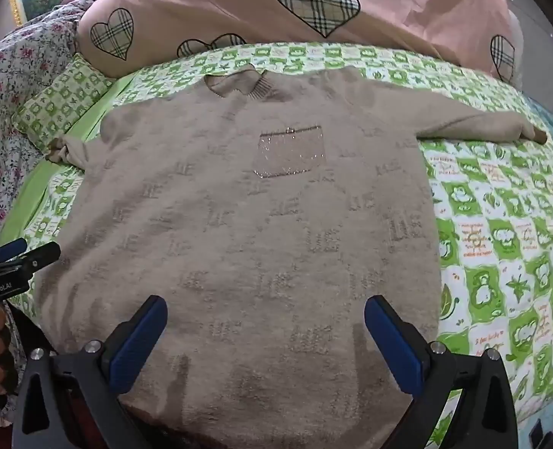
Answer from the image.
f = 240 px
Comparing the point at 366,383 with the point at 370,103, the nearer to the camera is the point at 366,383.
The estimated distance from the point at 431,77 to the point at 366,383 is 594 millimetres.
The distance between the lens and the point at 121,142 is 358 millimetres.
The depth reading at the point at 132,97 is 471 millimetres.
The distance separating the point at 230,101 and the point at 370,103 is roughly 240 millimetres.
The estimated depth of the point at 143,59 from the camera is 507 millimetres.
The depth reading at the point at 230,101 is 373 millimetres.
